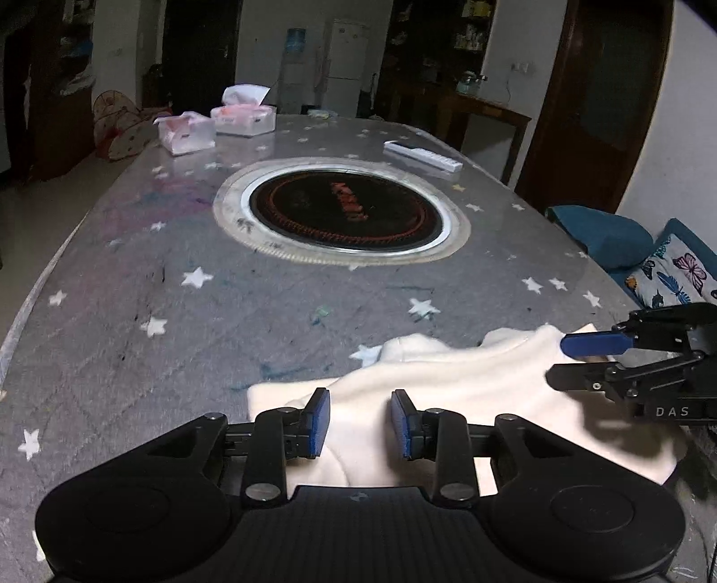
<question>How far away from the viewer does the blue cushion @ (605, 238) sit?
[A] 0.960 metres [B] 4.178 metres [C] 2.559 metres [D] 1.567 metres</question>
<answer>A</answer>
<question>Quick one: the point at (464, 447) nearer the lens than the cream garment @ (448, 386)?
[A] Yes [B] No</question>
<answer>A</answer>
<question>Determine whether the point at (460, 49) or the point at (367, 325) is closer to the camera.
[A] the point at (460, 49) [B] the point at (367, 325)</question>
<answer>B</answer>
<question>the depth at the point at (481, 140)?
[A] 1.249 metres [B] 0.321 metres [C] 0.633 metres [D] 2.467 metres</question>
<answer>D</answer>
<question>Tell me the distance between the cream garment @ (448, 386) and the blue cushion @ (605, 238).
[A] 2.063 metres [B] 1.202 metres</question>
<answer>B</answer>
